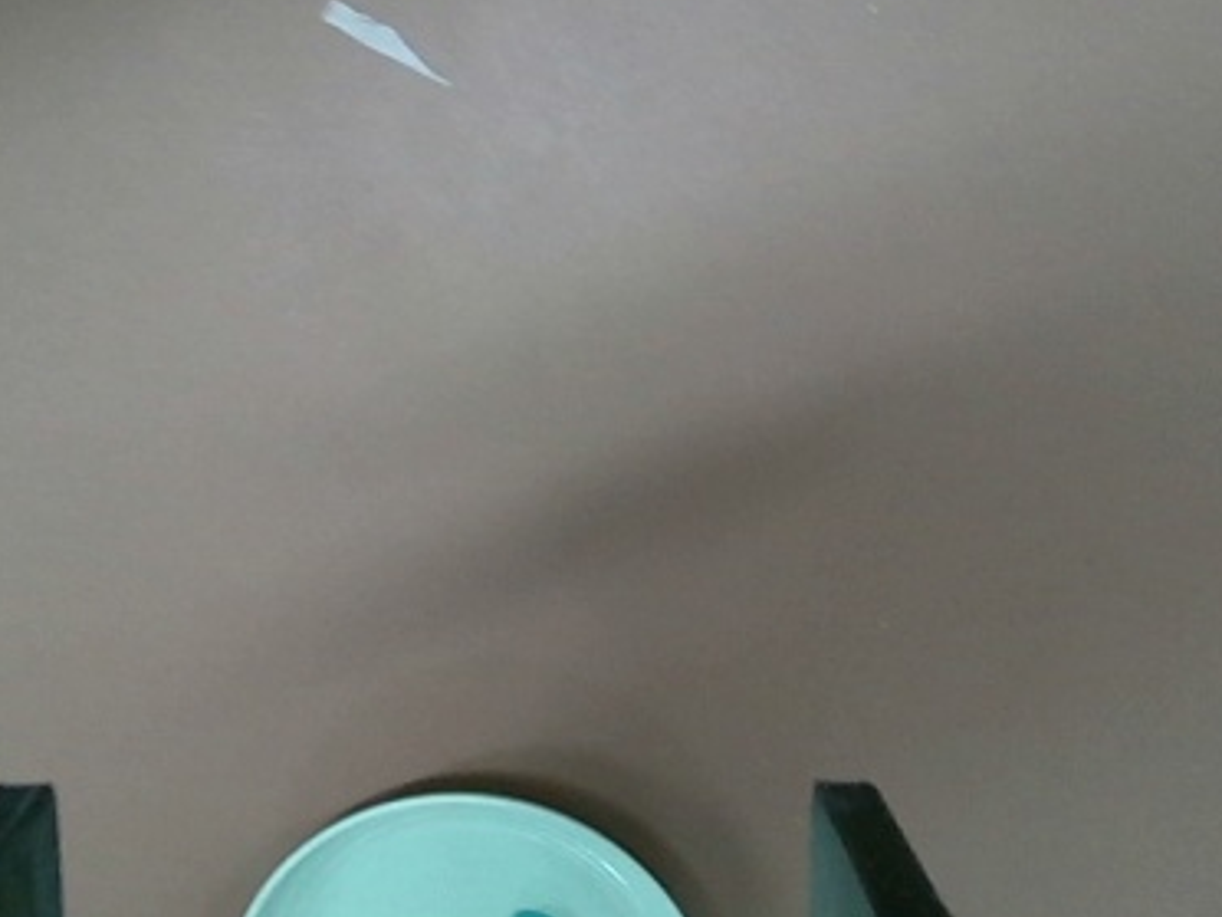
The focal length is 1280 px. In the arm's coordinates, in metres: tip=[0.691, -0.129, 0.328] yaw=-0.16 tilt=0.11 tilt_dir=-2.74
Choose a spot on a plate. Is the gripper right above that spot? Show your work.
Plate: at (402, 892)
Spot straight below the gripper: (572, 364)
Gap right in the picture ≈ -0.071 m
Gap up in the picture ≈ -0.216 m
Picture right, in the arm's axes = (cos(yaw), sin(yaw)) = (cos(-0.16), sin(-0.16)) = (0.987, -0.159)
Picture up, in the arm's axes = (-sin(yaw), cos(yaw)) = (0.159, 0.987)
Move = gap right * picture right + gap up * picture up = -0.071 * (0.987, -0.159) + (-0.216) * (0.159, 0.987) = (-0.104, -0.202) m
Goal = tip + move = (0.691, -0.129) + (-0.104, -0.202) = (0.587, -0.331) m
Length of the move = sqrt((-0.104)^2 + (-0.202)^2) = 0.227 m
Lined up (within 0.02 m)? 0.227 >= 0.02, so no
